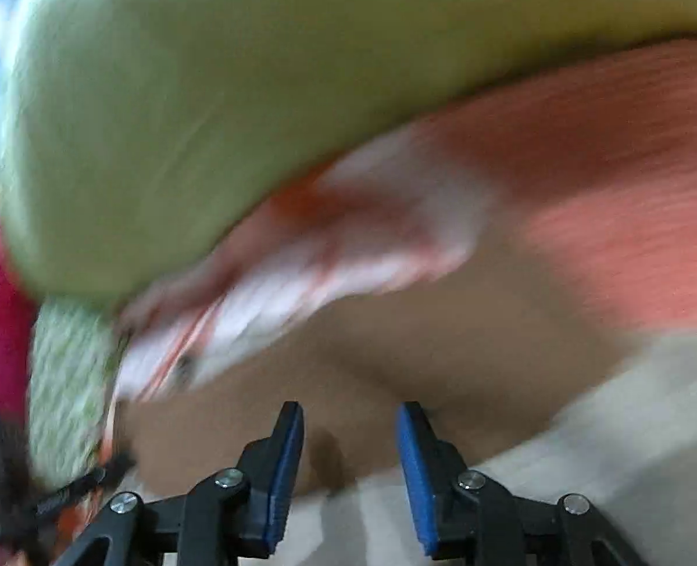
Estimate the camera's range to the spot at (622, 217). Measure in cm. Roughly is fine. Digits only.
11

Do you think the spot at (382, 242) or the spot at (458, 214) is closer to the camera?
spot at (458, 214)

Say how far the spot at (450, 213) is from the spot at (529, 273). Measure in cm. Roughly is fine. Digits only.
5

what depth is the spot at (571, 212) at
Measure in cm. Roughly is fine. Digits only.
12

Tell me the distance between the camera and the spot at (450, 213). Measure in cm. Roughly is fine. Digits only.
16

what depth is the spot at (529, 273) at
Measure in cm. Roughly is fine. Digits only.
13

